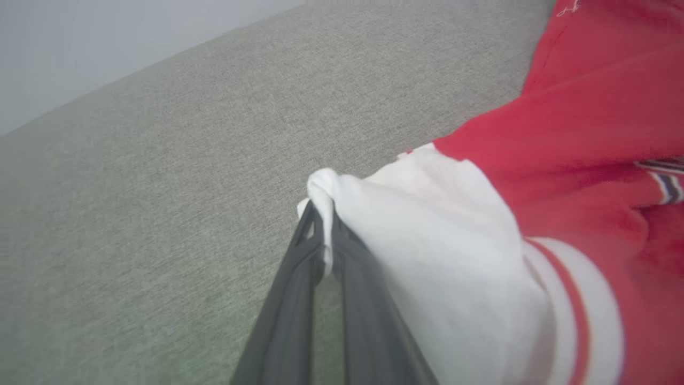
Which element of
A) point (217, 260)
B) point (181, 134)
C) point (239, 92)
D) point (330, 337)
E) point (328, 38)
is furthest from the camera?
point (328, 38)

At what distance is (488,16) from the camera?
224 millimetres

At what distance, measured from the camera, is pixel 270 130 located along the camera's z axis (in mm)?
177

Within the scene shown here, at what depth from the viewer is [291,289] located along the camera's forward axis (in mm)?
70

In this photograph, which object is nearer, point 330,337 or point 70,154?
point 330,337

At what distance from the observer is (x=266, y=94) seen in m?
0.202

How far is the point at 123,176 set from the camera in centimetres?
17.3

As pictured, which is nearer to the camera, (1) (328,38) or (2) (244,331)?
(2) (244,331)

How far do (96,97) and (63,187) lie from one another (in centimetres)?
13.2

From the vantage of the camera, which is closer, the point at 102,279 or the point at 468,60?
the point at 102,279

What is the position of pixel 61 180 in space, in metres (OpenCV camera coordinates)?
(-0.211, -0.003, 0.184)

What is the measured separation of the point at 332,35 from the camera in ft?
0.808

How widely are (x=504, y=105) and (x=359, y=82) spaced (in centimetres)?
9.8

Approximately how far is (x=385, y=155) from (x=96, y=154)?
8.66 inches

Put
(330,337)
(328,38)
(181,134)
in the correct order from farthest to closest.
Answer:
(328,38) → (181,134) → (330,337)

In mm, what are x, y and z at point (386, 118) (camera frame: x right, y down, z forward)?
(28, -42, 168)

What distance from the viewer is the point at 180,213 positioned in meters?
0.148

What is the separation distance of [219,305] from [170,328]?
24mm

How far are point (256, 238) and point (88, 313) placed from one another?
91mm

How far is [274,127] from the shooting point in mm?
178

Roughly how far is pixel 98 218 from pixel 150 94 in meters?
0.138

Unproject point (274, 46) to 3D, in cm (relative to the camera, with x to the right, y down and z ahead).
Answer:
(-6.7, -13.5, 25.3)

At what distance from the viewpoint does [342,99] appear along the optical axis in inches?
7.27
